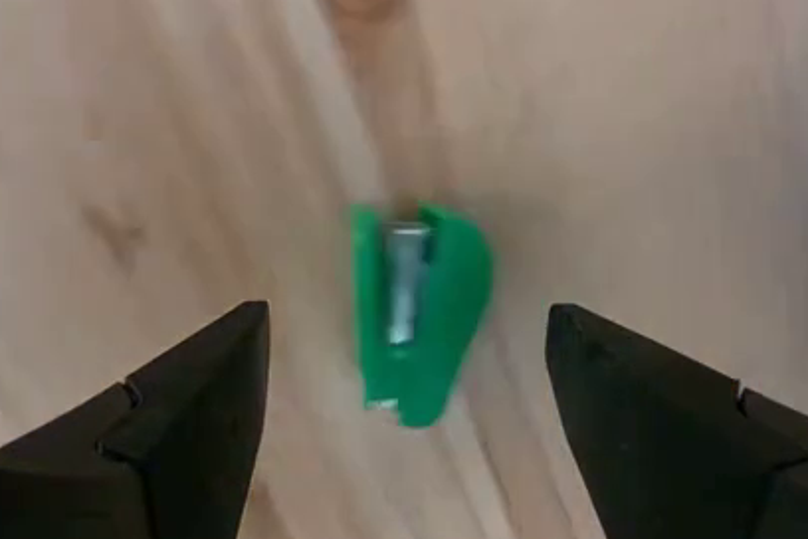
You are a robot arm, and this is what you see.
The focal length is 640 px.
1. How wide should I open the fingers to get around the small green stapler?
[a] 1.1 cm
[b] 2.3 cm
[b] 2.3 cm
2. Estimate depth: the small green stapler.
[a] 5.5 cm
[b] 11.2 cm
[b] 11.2 cm
